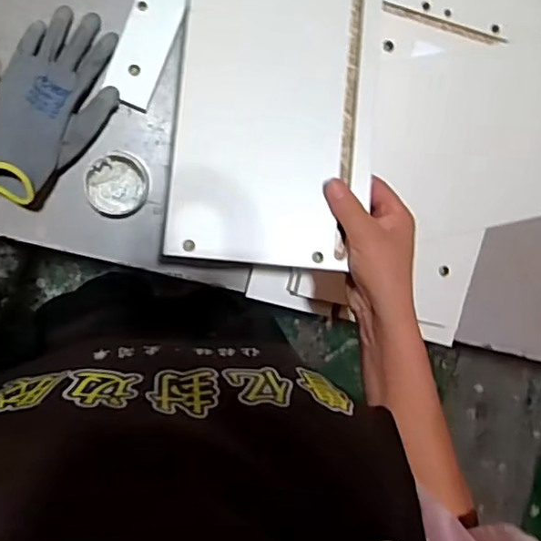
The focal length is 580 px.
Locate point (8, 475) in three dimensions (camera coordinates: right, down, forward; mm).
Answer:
(-116, 90, 262)

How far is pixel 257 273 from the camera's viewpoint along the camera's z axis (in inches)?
25.38

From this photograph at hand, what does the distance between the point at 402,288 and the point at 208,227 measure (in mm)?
164

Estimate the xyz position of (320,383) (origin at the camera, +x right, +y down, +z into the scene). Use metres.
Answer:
(0.030, 0.067, 0.354)

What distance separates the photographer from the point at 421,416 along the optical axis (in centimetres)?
46.7

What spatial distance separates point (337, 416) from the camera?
1.087ft

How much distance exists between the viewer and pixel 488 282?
68.4cm

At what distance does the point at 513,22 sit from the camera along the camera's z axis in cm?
63.4

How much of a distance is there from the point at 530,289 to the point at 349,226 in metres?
0.348

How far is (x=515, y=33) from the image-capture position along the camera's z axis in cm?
62.4

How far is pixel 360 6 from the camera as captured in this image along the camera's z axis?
19.27 inches

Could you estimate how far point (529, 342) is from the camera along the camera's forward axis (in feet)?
2.353

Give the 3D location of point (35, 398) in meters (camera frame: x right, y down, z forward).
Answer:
(-0.123, 0.066, 0.310)

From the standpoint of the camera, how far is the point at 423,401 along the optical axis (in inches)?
18.53
